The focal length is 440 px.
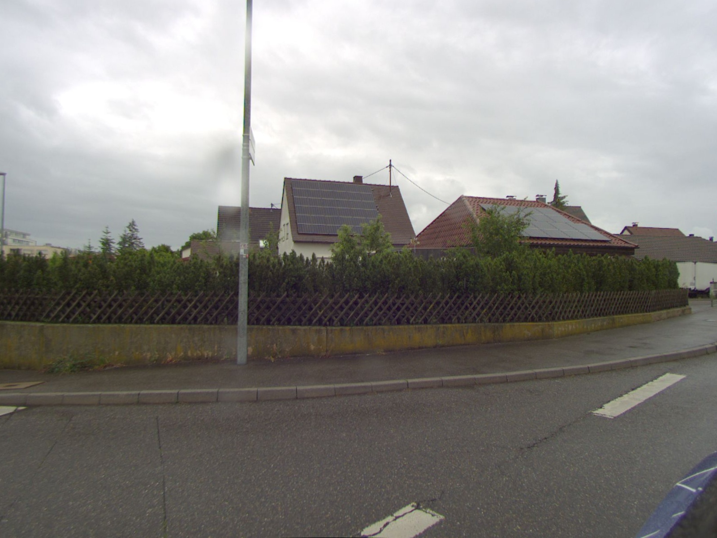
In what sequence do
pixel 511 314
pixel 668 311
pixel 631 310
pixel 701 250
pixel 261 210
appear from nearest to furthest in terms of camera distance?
pixel 511 314
pixel 631 310
pixel 668 311
pixel 701 250
pixel 261 210

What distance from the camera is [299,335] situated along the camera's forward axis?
303 inches

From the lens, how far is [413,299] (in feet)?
27.8

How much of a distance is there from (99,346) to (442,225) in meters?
18.1

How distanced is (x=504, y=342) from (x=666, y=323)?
579cm

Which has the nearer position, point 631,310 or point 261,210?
point 631,310

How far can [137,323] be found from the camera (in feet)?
25.3

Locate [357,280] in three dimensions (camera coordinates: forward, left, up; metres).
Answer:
(8.07, 0.02, -0.20)

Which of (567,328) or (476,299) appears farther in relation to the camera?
(567,328)

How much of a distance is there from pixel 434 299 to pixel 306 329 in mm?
2547

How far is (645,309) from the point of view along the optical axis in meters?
12.5

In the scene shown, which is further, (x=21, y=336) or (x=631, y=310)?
(x=631, y=310)

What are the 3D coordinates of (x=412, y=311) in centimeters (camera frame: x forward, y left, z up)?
(847, -102, -77)

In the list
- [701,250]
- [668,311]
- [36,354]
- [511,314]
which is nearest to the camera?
[36,354]

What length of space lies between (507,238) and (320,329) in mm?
8605

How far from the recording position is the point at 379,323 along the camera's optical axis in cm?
833

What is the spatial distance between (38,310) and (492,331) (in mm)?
8469

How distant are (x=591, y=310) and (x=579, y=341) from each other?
5.82 feet

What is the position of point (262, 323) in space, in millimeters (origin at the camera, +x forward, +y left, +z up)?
(8270, 1806, -988)

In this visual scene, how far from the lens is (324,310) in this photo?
7849mm

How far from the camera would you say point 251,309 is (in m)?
7.76

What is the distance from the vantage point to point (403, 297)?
837 cm

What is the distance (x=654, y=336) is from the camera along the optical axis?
32.3 feet
